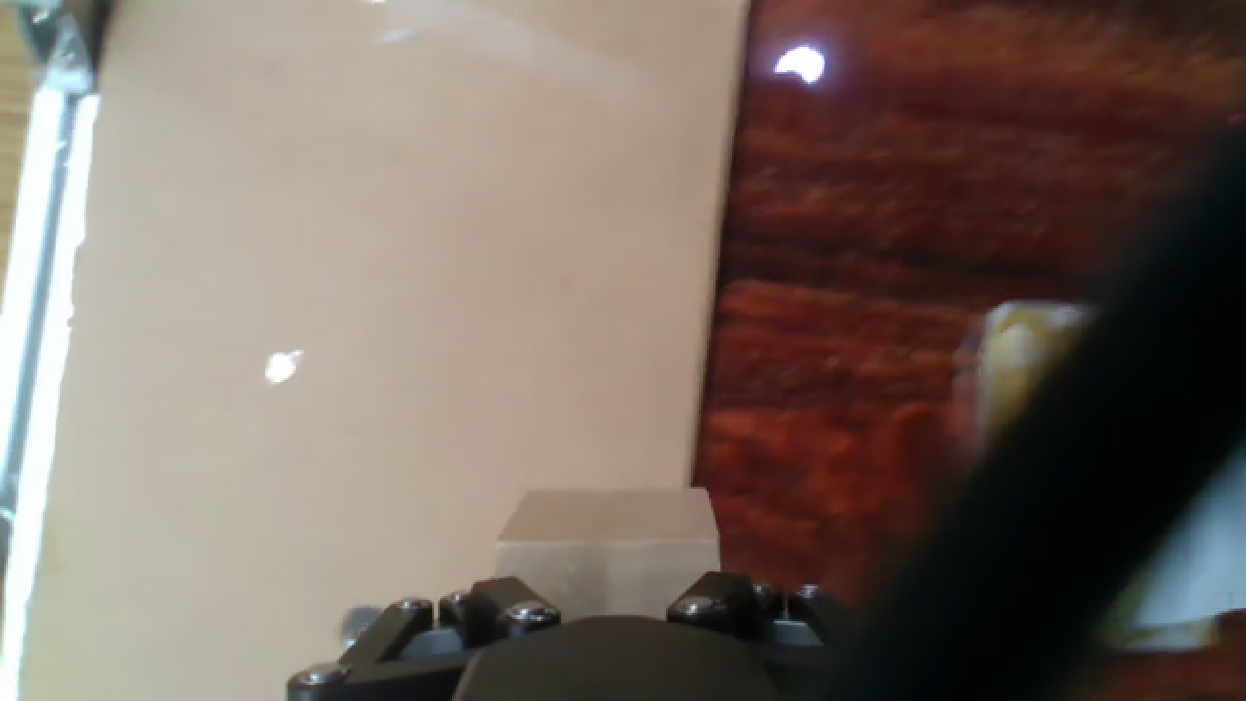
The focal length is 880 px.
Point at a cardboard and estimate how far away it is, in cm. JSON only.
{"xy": [396, 279], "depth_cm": 39.8}
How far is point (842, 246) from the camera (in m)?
0.40
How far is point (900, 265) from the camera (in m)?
0.39
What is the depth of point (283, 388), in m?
0.40
